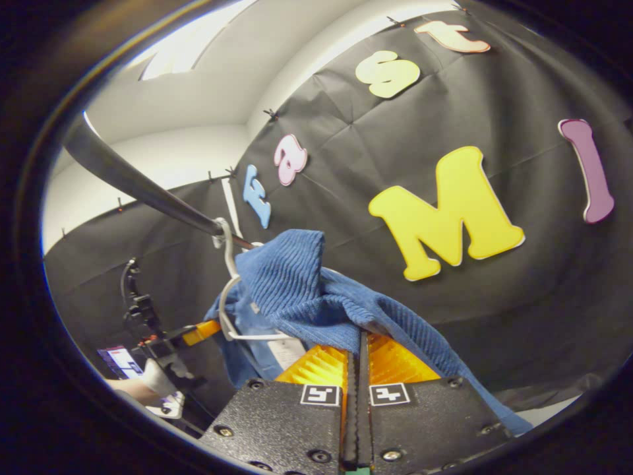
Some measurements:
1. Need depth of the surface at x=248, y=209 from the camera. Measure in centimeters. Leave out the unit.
115.7
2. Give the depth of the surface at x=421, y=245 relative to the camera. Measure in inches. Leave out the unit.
19.4
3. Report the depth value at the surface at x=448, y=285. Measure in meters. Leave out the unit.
0.449
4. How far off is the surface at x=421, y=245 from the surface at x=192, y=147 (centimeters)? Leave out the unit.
248.9
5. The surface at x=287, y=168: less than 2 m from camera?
yes
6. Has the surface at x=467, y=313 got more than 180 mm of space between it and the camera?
yes
